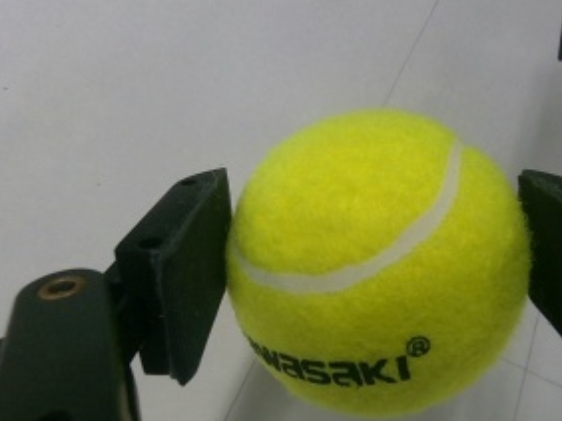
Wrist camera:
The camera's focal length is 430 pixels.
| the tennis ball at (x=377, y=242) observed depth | 6.4 cm. |
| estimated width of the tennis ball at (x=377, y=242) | 5.5 cm. |
